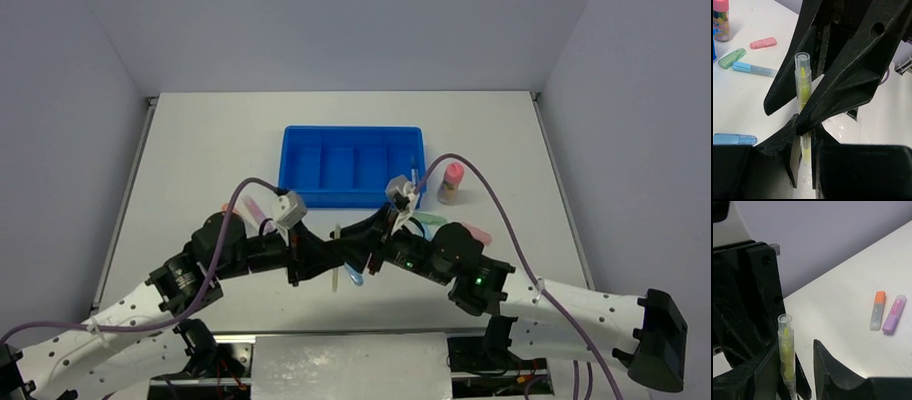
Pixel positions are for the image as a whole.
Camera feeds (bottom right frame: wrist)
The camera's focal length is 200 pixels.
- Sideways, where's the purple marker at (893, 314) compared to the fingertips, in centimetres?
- About 21.2 cm to the right.
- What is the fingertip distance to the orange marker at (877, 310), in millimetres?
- 385 mm away.
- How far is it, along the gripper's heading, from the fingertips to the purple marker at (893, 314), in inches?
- 8.7 in forward.
